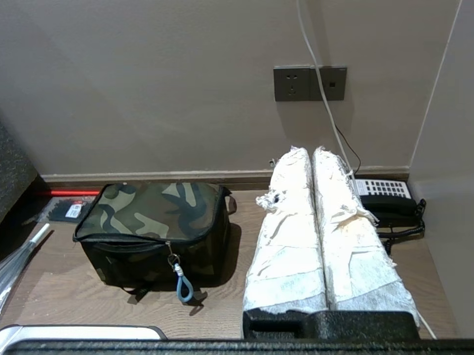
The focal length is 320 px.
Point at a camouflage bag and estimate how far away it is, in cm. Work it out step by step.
Location: (150, 222)
Opposite edges: (151, 285), (152, 183)
Size in pixels = sqrt((152 - 151)^2 + (285 - 183)^2) = 102 px
Real size: about 25.4 cm
Distance = focal length * real size / size in pixels = 320 * 25.4 / 102 = 79.7 cm
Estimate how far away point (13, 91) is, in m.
0.801
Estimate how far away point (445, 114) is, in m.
0.741
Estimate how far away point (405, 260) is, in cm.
83.2
